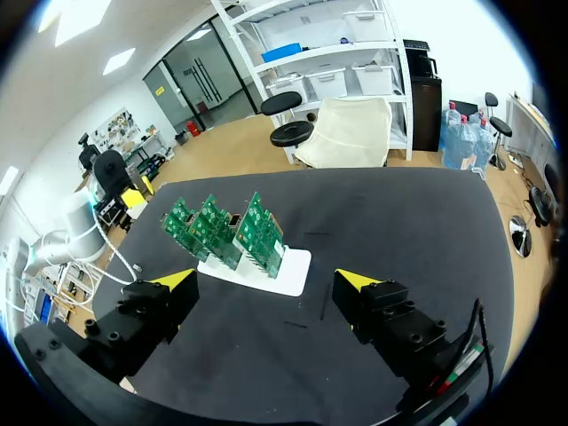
Q1. Distance from camera: which is greater, point (149,264) or point (322,362)?
A1. point (149,264)

Q2. Work out how far point (149,264) is from point (321,245). I need it in centimetres. Leave out the unit.
A2. 47.3

Q3. Does point (321,245) appear deeper in the image than point (211,173)? Answer yes or no.
A3. No

Q4. For this photo, is point (244,182) or point (203,61) closer to the camera?
A4. point (244,182)

Q5. Give the depth of point (233,164) relative to the camera. I need it in centimetres. Leave out the unit.
A5. 228.1

Q6. What's the 3D distance point (322,362) to point (244,182)? I need it in centimetres. Leave out the unit.
A6. 46.2

Q7. What is the direct line distance between point (203,61) and point (211,173)? I need it in centimetres. Leave out the unit.
A7. 242.9

